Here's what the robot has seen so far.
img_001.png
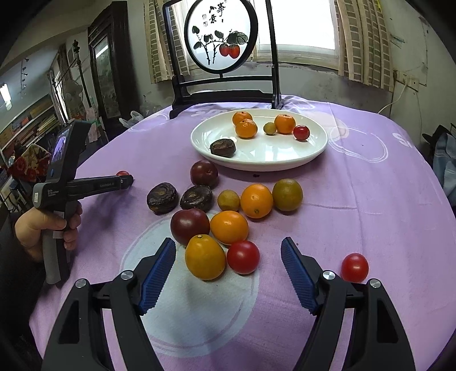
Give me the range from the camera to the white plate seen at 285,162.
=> Depth: 21.3 centimetres.
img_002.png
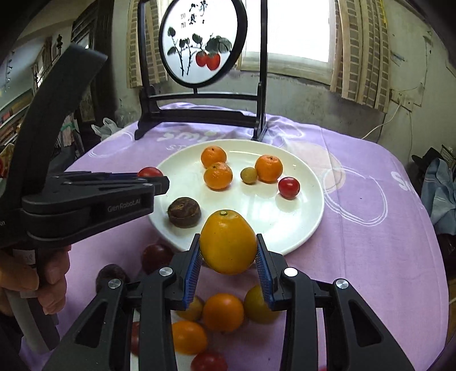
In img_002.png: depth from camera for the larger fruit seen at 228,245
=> About 9.5 centimetres from the camera.
